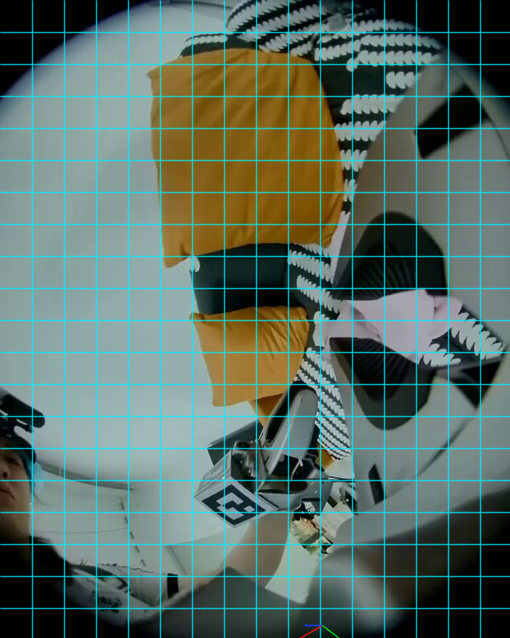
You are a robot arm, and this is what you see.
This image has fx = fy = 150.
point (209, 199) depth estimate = 23.5cm
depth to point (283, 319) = 46.3cm
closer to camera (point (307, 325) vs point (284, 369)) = Point (307, 325)
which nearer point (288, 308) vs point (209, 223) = Point (209, 223)
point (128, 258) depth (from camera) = 40.9cm
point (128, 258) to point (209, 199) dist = 38.6cm
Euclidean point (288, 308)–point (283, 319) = 4.2cm
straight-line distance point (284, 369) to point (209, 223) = 50.6cm
